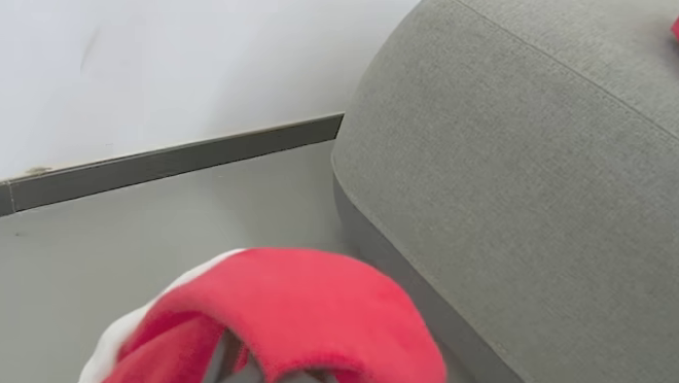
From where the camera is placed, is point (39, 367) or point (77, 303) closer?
point (39, 367)

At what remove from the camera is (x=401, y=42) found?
0.487 m

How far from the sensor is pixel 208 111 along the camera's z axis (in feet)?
2.098

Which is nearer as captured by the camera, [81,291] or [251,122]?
[81,291]

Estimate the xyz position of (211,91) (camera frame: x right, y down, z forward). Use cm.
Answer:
(-15.7, -12.3, 62.0)

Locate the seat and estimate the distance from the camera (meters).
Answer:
(597,219), 0.367 meters

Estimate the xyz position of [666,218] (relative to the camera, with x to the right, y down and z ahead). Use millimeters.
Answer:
(206, 18, 342)

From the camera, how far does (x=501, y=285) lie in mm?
426

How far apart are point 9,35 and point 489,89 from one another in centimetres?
41.6

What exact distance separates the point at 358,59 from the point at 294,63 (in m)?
0.111

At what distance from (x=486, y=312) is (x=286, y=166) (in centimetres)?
36.8

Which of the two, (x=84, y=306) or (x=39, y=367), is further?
(x=84, y=306)

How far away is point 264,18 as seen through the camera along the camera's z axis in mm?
602

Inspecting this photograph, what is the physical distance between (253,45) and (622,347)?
1.591ft

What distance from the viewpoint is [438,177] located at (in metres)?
0.459

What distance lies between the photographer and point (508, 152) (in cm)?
41.1

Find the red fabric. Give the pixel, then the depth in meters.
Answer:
(278, 322), 0.082 meters

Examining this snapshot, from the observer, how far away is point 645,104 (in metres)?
0.365

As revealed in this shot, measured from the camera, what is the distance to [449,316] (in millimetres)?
490
